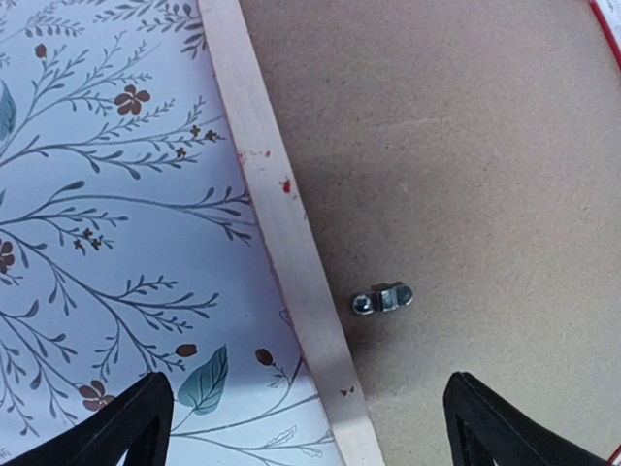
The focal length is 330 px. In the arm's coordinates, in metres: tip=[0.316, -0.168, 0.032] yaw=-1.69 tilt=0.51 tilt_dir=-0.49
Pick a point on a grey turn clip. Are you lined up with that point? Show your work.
Grey turn clip: pixel (384, 300)
Spot straight below the gripper: (293, 360)
Offset right in the picture ≈ 0.035 m
Offset up in the picture ≈ 0.024 m
Picture right, in the arm's axes = (cos(yaw), sin(yaw)) = (cos(-1.69), sin(-1.69)) = (-0.119, -0.993)
Picture up, in the arm's axes = (-sin(yaw), cos(yaw)) = (0.993, -0.119)
Move = offset right × picture right + offset up × picture up = 0.035 × (-0.119, -0.993) + 0.024 × (0.993, -0.119) = (0.020, -0.038) m
Target = tip + move = (0.316, -0.168) + (0.020, -0.038) = (0.336, -0.206) m
Distance to move = √(0.020² + (-0.038)²) = 0.043 m
Lined up (within 0.02 m)? 0.043 ≥ 0.02, so no
